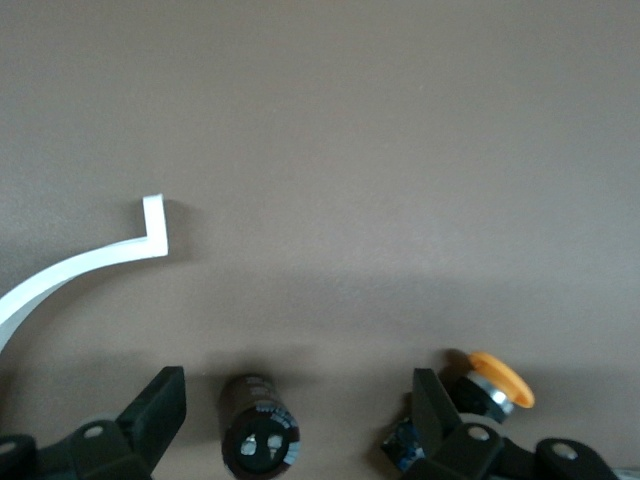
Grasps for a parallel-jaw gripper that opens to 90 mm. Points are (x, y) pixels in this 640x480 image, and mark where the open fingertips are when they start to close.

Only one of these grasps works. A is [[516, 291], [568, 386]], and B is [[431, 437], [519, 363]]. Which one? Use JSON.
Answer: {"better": "B", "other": "misses"}

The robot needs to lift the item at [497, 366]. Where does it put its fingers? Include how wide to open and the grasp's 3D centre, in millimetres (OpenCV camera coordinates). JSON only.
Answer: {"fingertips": [[455, 432], [490, 336]], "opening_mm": 56, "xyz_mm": [84, 78, 215]}

